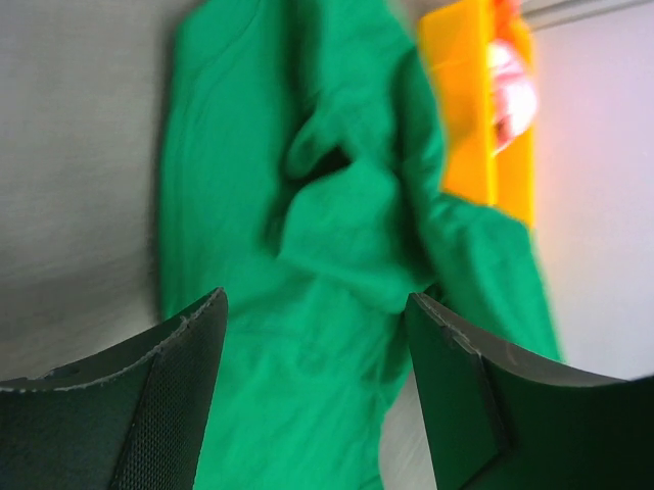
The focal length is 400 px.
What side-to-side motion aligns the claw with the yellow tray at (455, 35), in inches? Right by 4.5 in.
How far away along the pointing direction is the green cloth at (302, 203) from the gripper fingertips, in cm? 7.4 cm.
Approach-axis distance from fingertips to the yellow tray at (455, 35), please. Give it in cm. 27.3 cm.
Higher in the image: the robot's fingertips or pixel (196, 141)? Pixel (196, 141).
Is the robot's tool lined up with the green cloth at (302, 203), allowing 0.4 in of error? Nope.
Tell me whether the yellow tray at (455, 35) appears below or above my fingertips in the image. Above.
